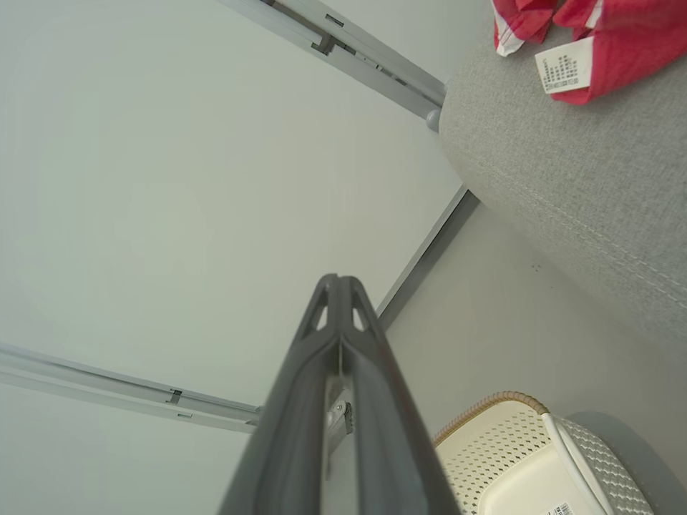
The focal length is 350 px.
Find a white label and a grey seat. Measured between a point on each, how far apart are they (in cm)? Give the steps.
White label: pixel (564, 61), depth ~ 20.0 cm
Grey seat: pixel (634, 177), depth ~ 18.6 cm
Gap in the image plane ~ 7.6 cm
Depth gap = 20.0 - 18.6 = 1.4 cm
Straight-line distance = sqrt(gap in the image plane**2 + depth gap**2) = sqrt(7.6**2 + 1.4**2) = 7.7 cm
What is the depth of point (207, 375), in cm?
101.6
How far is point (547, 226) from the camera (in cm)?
26.2
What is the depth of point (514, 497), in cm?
51.3
